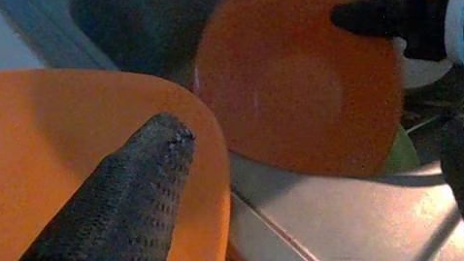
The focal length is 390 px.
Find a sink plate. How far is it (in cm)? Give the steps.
Pixel: (296, 76)
Opposite edges: (195, 62), (402, 92)
Span in pixels = sqrt((402 - 195)**2 + (92 - 62)**2) = 209 px
Real span ~ 15.0 cm
Distance from the camera = focal length * real span / span in pixels = 390 * 15.0 / 209 = 28.0 cm
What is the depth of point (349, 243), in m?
0.165
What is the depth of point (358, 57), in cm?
30.4
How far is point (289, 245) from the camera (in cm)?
16.2
